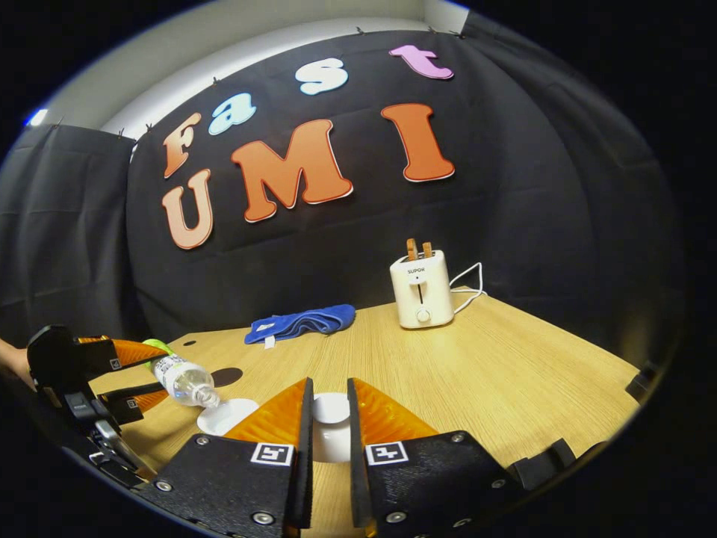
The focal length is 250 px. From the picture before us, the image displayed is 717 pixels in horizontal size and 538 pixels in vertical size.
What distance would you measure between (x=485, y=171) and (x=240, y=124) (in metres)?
0.870

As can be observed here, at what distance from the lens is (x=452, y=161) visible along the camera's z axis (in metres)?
0.565

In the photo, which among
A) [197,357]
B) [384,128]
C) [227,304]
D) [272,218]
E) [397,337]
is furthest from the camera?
[227,304]

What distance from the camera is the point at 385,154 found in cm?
60.1

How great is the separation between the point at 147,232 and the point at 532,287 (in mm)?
1528

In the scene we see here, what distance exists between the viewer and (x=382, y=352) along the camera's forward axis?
0.405 m

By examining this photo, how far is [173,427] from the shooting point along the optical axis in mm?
198

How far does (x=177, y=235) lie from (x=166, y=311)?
0.396 metres

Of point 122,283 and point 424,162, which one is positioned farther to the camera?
point 122,283

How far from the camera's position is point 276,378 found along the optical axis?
14.56 inches

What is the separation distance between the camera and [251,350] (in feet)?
1.742

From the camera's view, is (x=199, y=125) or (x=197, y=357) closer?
(x=197, y=357)

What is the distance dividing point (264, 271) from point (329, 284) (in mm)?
222

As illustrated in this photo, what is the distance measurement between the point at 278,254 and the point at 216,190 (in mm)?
383

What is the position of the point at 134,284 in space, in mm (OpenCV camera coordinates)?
(-1091, 76, 794)

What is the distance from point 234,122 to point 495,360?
1.121 m

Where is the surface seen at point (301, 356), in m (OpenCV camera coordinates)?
(-0.116, 0.207, 0.461)

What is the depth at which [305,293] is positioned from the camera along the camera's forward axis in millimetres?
726

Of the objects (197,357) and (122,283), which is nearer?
(197,357)

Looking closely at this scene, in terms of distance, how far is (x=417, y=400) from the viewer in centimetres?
23.7

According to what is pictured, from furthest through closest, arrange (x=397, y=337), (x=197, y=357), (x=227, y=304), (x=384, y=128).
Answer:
(x=227, y=304)
(x=384, y=128)
(x=197, y=357)
(x=397, y=337)

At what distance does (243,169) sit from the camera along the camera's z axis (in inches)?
27.25

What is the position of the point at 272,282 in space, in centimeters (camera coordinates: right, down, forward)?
(-27.3, 4.7, 73.2)
